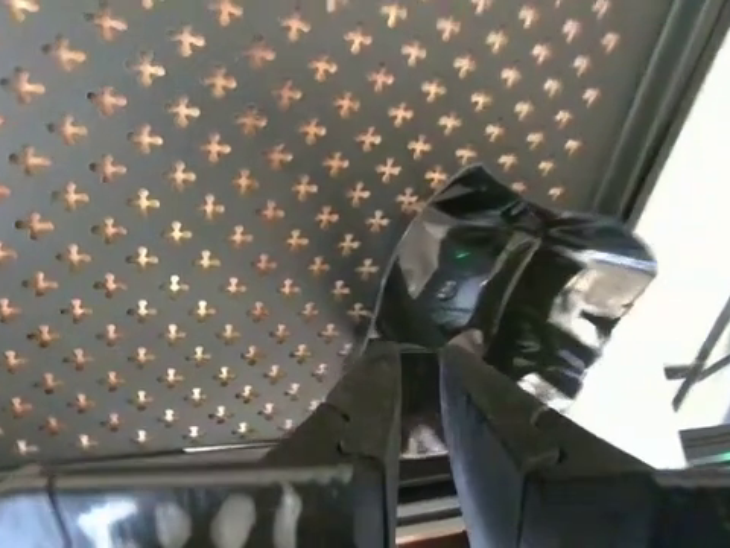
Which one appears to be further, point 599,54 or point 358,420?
point 599,54

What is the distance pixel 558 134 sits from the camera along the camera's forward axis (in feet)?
0.518

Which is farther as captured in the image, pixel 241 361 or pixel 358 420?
pixel 241 361

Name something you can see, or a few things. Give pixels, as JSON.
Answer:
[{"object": "mesh tray", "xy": [119, 200]}]

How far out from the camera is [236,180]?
0.133 m

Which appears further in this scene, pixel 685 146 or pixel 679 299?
pixel 679 299

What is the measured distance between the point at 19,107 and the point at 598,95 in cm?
15.9

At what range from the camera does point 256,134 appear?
0.423 ft

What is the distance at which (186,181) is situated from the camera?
12.9 cm

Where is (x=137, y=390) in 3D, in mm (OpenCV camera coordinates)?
(-70, 36, 153)

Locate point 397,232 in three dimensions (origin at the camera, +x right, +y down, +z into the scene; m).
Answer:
(0.010, -0.013, 0.156)

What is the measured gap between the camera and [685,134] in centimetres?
17.6

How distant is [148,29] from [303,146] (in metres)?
0.044

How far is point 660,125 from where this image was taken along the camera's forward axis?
0.168 meters

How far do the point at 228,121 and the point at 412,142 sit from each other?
2.03 inches

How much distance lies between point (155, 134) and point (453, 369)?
0.090 m

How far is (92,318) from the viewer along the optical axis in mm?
138

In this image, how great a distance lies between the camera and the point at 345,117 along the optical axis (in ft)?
0.440
